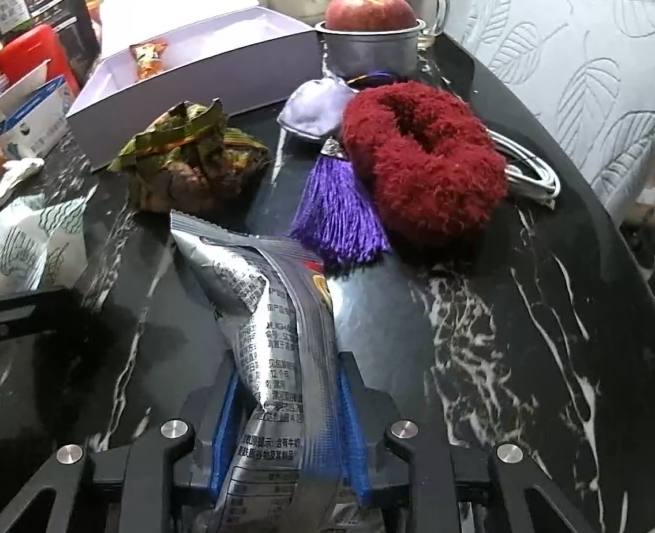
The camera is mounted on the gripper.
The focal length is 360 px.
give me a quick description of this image A black and blue gripper is around a silver packet on a dark marbled table, with a fluffy red ring, a purple tassel, a crumpled green and brown wrapper, an open box and a red fruit in a metal cup behind it.
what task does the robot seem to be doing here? gripping a packet on a cluttered table
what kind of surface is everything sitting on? a black marble-look tabletop with white veins
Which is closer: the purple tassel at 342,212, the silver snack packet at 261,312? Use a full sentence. Of the purple tassel at 342,212 and the silver snack packet at 261,312, the shallower in depth is the silver snack packet.
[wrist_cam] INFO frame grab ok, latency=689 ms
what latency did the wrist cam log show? The log shows a latency of 689 ms.
